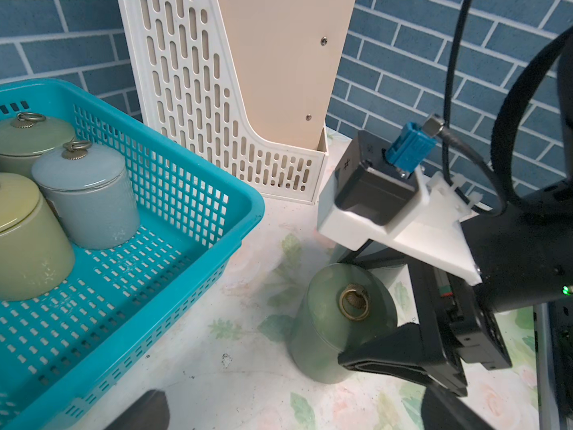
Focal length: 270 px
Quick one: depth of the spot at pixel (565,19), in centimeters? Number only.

42.1

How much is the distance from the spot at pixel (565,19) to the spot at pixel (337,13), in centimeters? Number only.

38.2

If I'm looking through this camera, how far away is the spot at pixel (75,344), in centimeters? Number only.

25.0

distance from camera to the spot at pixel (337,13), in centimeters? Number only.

32.9

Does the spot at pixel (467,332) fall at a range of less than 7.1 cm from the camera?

No

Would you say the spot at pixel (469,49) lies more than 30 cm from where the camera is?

Yes

